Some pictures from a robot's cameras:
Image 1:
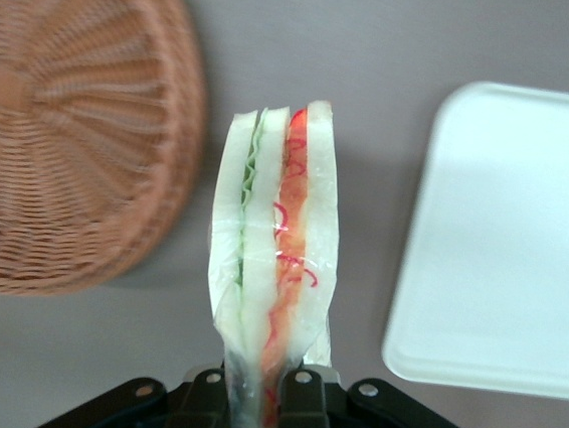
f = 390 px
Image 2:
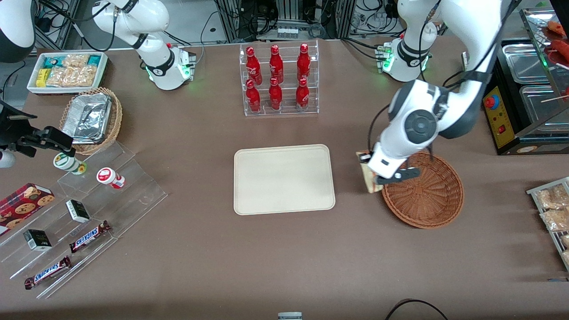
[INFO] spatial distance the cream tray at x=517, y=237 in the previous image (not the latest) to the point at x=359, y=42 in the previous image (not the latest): 8 inches
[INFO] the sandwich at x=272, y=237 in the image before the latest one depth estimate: 5 inches
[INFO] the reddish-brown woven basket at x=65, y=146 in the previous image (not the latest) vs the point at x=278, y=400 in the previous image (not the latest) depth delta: 7 inches
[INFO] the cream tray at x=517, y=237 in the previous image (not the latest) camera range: 13 inches
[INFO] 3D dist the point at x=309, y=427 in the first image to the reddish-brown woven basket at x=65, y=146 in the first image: 12 inches
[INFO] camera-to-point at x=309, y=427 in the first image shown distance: 3 inches
